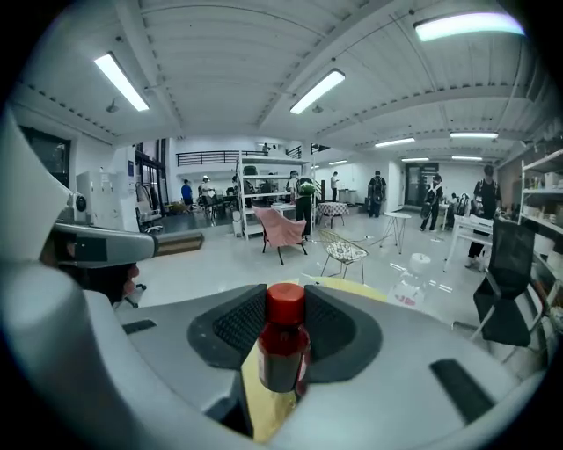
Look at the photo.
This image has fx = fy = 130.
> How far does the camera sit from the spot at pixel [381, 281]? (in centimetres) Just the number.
138.7
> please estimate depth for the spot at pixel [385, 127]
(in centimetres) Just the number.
263.6
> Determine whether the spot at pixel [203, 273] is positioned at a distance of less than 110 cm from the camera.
no
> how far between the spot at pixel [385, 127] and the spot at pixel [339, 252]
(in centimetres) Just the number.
384.4
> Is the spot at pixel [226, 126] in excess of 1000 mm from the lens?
yes
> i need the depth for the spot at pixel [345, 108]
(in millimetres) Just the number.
2265
